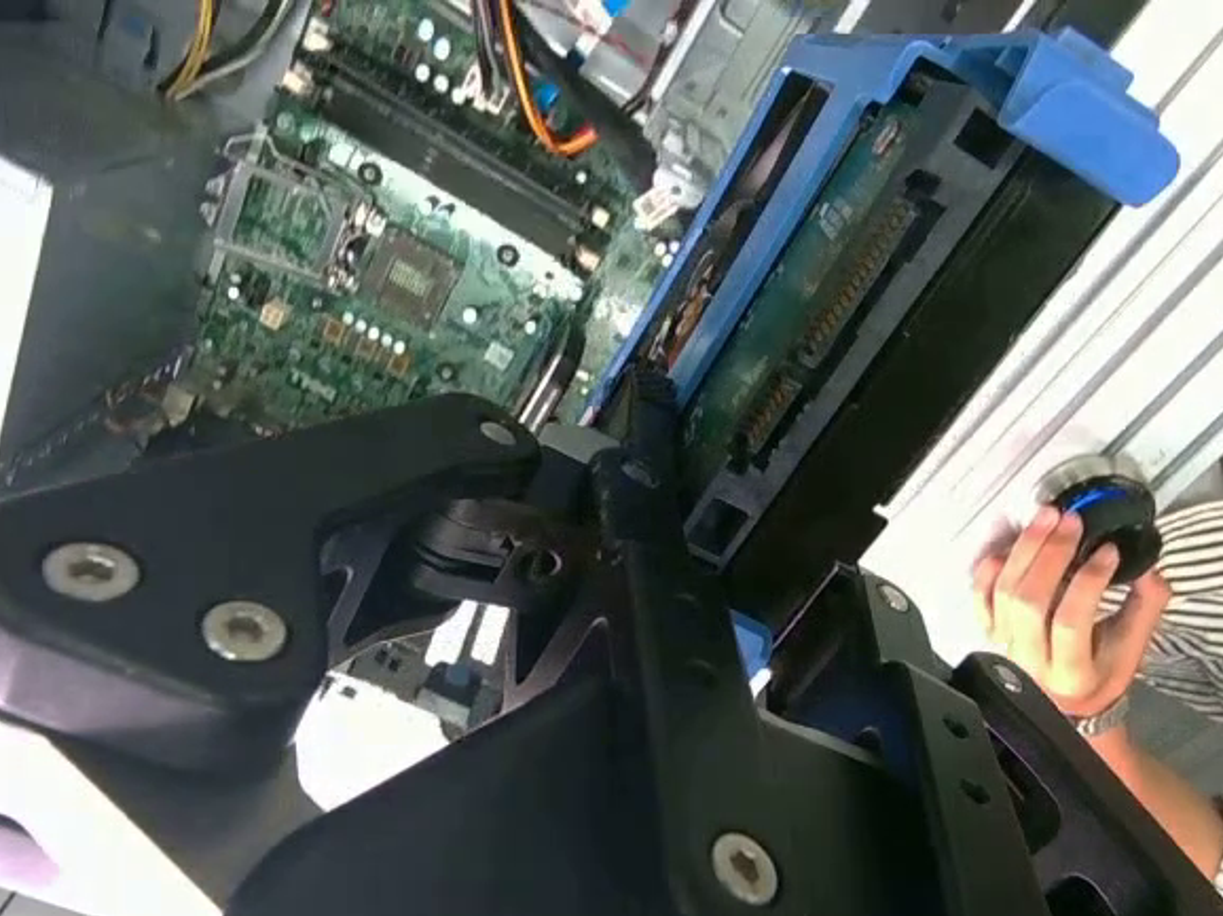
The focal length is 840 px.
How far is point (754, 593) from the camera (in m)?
0.13
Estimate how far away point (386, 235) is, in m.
0.42
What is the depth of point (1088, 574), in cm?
46.1
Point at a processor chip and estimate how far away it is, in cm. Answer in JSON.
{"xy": [411, 276], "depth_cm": 42.8}
